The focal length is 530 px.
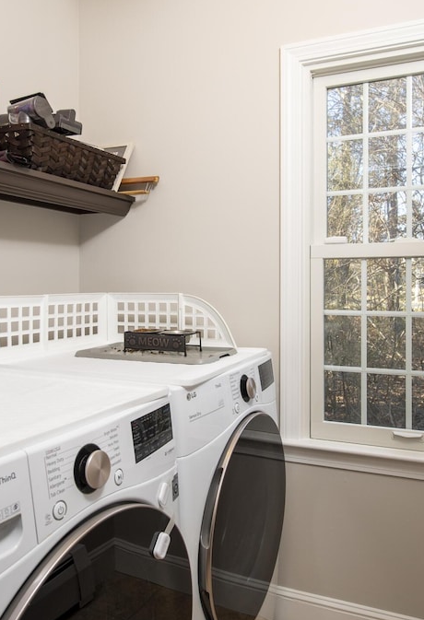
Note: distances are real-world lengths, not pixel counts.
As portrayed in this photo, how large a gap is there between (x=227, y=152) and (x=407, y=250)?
0.75 meters

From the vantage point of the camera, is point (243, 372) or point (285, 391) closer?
point (243, 372)

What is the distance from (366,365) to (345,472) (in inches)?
15.3

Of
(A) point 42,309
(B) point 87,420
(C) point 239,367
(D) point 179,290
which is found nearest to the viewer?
(B) point 87,420

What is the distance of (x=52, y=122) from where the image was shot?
1.71 meters

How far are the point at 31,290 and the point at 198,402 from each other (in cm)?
112

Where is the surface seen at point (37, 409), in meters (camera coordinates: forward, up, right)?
(0.91, -0.18, -0.31)

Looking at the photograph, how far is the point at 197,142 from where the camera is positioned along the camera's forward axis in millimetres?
2089

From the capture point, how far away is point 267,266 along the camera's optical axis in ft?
6.51

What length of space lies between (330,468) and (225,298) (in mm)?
732

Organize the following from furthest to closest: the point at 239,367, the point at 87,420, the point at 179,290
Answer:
1. the point at 179,290
2. the point at 239,367
3. the point at 87,420

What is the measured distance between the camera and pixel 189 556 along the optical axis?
1.12 metres

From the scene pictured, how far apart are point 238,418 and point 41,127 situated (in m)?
1.09

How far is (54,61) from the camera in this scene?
2175 mm

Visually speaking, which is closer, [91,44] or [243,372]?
[243,372]

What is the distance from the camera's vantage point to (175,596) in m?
1.00

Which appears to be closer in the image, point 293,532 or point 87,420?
point 87,420

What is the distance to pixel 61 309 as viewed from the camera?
2075mm

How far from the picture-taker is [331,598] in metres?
1.89

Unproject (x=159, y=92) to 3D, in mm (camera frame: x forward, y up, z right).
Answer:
(2156, 872, -215)

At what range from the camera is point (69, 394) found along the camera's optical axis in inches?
40.7

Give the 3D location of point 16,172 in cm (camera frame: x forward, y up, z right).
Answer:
(160, 42, -60)

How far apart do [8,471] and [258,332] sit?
55.4 inches
